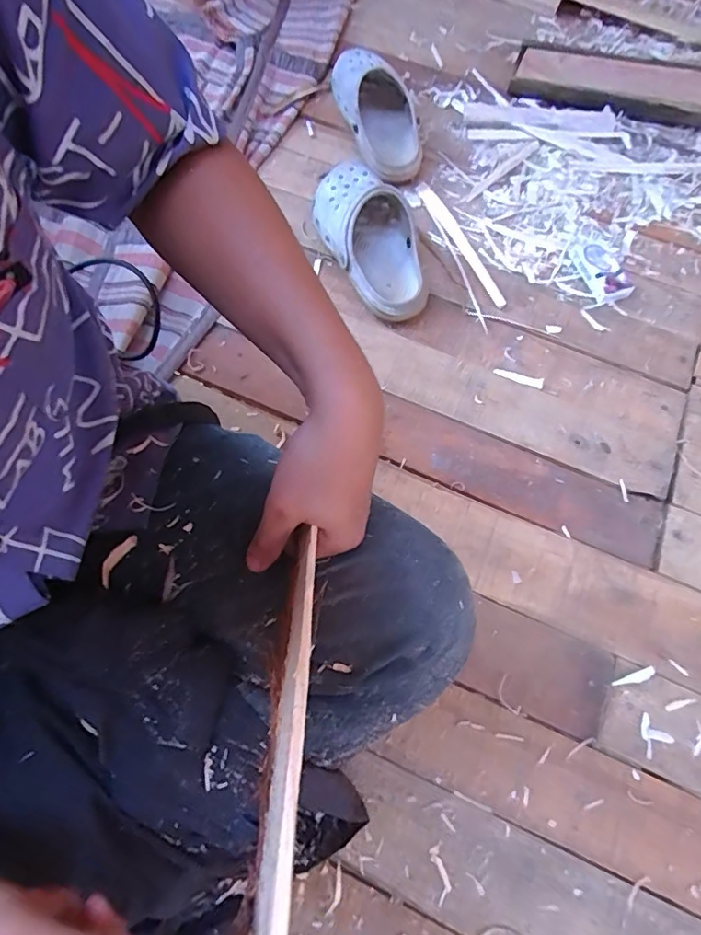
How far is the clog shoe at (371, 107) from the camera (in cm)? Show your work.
Edge pixels: (349, 48), (411, 180)
Real size across the view ≈ 23.4 cm
Size in pixels = √((411 − 349)² + (180 − 48)²) = 146 px
Focal length ≈ 520 px
Depth = focal length × real size ÷ size in pixels = 520 × 23.4 ÷ 146 = 83.3 cm
